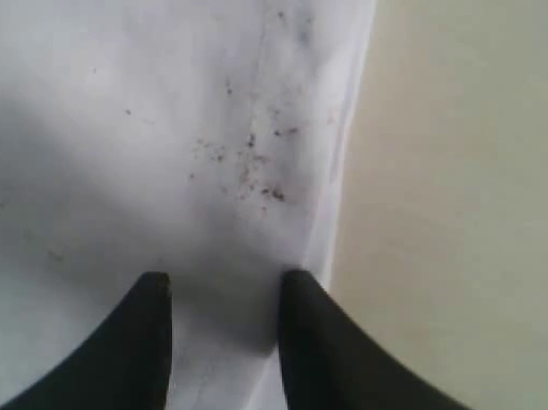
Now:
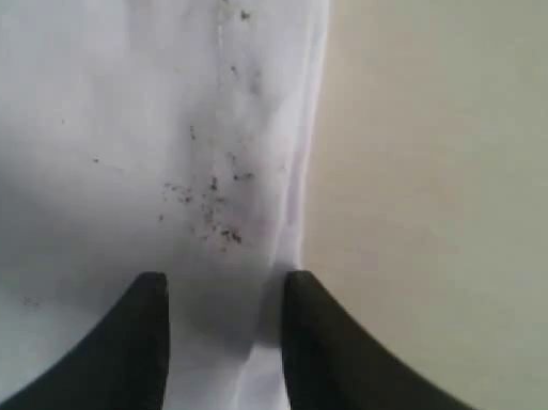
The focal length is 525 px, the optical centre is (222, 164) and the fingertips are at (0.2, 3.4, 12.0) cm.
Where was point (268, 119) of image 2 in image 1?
[319, 69]
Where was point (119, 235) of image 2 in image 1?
[146, 193]
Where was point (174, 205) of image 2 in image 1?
[206, 163]
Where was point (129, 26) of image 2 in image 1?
out of view
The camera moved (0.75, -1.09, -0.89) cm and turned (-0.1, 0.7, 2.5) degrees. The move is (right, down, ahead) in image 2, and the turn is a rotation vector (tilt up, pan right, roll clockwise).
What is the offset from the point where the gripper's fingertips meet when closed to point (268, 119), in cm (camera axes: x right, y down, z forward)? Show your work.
In image 1: (319, 69)
Lens distortion: small
With the camera's turn undone = (319, 69) rotated by (0.1, -0.7, -2.5) degrees = (308, 64)
Shift in y = 64 - 119 = -55 px
Pixels from centre = 64 - 164 = -100 px
Depth = (focal length * move down - pixels from centre * move ahead) / shift = (525 * (-1.09) - (-100) * (-0.89)) / (-55) = (-572.25 - 89) / (-55) = -661.25 / (-55) = 12.0 cm
Right of the camera = (x - centre x) * depth / focal length = (268 - 222) * 12.0 / 525 = 1.1 cm
Down from the camera = (y - centre y) * depth / focal length = (119 - 164) * 12.0 / 525 = -1.0 cm
From the fingertips = (right, down, depth) - fingertips = (1.1, -1.0, 12.0) - (0.2, 3.4, 12.0) = (0.9, -4.4, 0.0) cm
Between the fingers? no
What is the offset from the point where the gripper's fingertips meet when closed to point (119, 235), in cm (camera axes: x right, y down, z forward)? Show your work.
In image 1: (146, 193)
Lens distortion: small
With the camera's turn undone = (146, 193) rotated by (0.1, -0.7, -2.5) degrees = (141, 196)
Shift in y = 196 - 235 = -39 px
Pixels from centre = 196 - 164 = 32 px
Depth = (focal length * move down - pixels from centre * move ahead) / shift = (525 * (-1.09) - 32 * (-0.89)) / (-39) = (-572.25 - (-28.48)) / (-39) = -543.77 / (-39) = 13.9 cm
Right of the camera = (x - centre x) * depth / focal length = (119 - 222) * 13.9 / 525 = -2.7 cm
Down from the camera = (y - centre y) * depth / focal length = (235 - 164) * 13.9 / 525 = 1.9 cm
From the fingertips = (right, down, depth) - fingertips = (-2.7, 1.9, 13.9) - (0.2, 3.4, 12.0) = (-2.9, -1.5, 1.9) cm
Between the fingers? no
